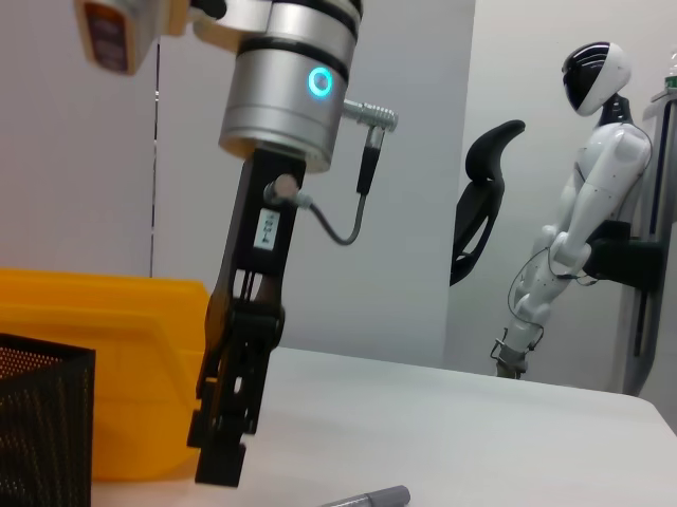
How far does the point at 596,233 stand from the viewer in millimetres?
1869

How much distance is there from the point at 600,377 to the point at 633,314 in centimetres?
74.6

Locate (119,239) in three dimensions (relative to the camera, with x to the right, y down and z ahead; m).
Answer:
(-0.272, -0.022, 0.829)

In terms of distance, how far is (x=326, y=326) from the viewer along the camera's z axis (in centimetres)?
87.7

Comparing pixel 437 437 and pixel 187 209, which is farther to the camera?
pixel 187 209

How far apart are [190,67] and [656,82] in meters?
2.141

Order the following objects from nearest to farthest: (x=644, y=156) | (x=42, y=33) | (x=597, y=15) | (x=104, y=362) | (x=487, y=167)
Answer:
(x=104, y=362)
(x=42, y=33)
(x=644, y=156)
(x=487, y=167)
(x=597, y=15)

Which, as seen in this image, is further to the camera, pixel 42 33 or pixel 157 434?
pixel 42 33

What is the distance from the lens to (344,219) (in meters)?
0.861

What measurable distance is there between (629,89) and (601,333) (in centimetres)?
93.4

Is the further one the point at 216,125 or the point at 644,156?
the point at 644,156

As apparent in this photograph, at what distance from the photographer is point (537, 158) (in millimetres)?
2497

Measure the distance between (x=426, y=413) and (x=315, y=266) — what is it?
0.307 meters

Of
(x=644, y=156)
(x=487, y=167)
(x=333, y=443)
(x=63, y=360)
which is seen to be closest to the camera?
(x=63, y=360)

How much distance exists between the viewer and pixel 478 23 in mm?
2444

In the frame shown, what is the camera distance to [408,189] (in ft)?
2.802

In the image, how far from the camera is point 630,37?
2416 mm

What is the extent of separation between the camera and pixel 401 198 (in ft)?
2.807

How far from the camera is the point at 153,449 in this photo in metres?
0.441

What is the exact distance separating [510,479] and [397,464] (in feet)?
0.280

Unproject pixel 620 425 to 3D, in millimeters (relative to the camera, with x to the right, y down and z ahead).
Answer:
(277, 162, 624)

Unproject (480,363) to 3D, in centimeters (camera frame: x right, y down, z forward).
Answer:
(60.4, 43.6, 261.8)

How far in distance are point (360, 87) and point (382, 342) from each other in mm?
342
